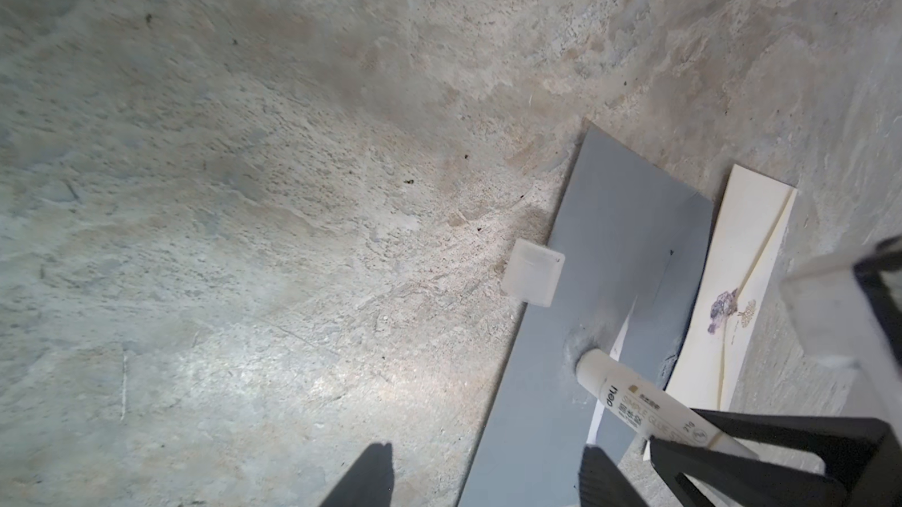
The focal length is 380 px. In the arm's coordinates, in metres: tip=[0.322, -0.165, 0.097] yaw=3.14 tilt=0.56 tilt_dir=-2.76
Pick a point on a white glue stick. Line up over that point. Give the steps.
White glue stick: pixel (629, 396)
Spot straight below the gripper: (381, 318)
Error right in the picture ≈ 0.118 m
Error up in the picture ≈ -0.054 m
Picture right, in the arm's axes = (cos(yaw), sin(yaw)) = (cos(3.14), sin(3.14)) = (-1.000, 0.002)
Picture up, in the arm's axes = (-sin(yaw), cos(yaw)) = (-0.002, -1.000)
Move = error right · picture right + error up · picture up = 0.118 · (-1.000, 0.002) + (-0.054) · (-0.002, -1.000) = (-0.118, 0.054) m
New position = tip + move = (0.322, -0.165) + (-0.118, 0.054) = (0.204, -0.111) m
Distance to move = √((-0.118)² + 0.054²) = 0.130 m
Already lined up (within 0.02 m)? 0.130 ≥ 0.02, so no
